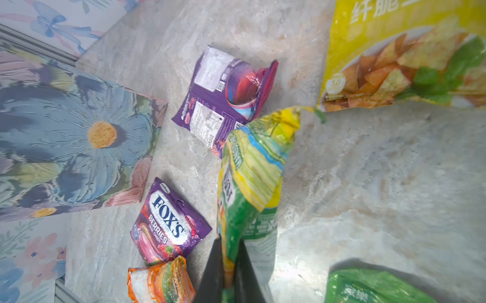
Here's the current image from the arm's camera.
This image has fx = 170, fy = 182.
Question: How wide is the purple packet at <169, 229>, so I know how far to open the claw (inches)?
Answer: 4.5 in

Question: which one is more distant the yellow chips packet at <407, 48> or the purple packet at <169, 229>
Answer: the purple packet

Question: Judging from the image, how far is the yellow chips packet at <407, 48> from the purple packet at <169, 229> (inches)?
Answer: 13.2 in

